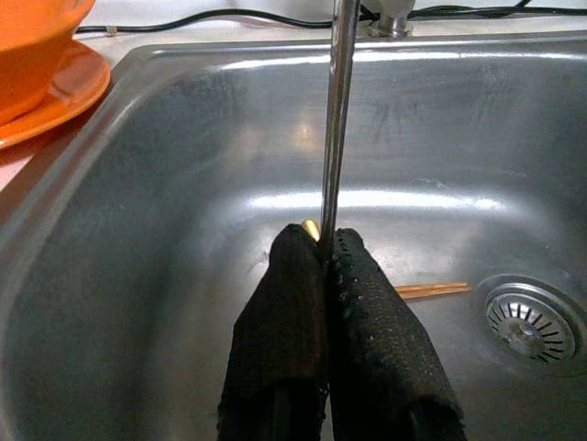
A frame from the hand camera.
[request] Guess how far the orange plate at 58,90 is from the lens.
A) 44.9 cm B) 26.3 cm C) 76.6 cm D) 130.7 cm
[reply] B)
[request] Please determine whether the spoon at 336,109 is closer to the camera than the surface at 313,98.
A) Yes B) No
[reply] A)
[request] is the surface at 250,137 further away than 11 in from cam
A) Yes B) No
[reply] A)
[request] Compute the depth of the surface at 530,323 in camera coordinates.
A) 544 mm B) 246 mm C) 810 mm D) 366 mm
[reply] D)
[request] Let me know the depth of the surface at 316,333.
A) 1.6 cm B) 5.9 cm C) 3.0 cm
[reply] B)
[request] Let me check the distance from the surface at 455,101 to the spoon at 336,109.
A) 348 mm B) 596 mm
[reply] A)
